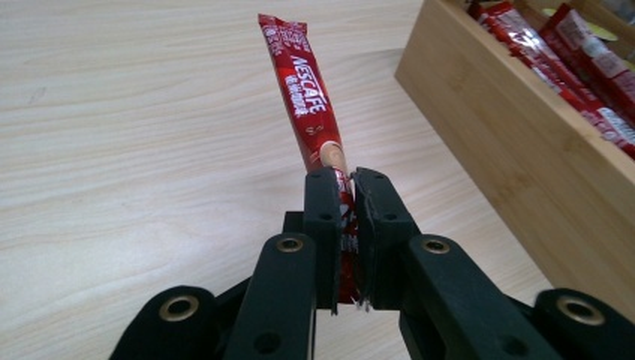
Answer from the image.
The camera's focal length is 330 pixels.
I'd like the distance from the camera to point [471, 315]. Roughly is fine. roughly 52 mm
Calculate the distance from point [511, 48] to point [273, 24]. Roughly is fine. roughly 159 mm
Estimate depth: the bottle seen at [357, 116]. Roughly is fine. no bottle visible
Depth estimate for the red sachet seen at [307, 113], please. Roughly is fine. roughly 109 mm
